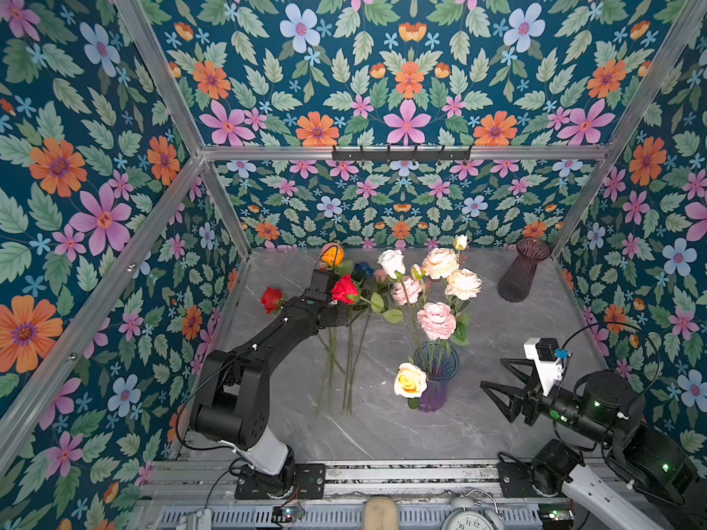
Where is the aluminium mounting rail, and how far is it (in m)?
(458, 479), 0.767 m
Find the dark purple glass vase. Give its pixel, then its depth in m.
(515, 285), 1.078 m
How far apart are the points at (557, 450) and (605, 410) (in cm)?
27.5
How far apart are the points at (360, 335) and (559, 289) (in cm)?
70.1
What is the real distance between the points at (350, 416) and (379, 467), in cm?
14.1
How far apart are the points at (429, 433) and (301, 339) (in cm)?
43.9
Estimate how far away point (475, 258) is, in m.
1.221
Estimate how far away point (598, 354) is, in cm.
101.1
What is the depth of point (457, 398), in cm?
87.5
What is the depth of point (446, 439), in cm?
81.3
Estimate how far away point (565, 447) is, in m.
0.673
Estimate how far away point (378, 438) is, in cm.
81.6
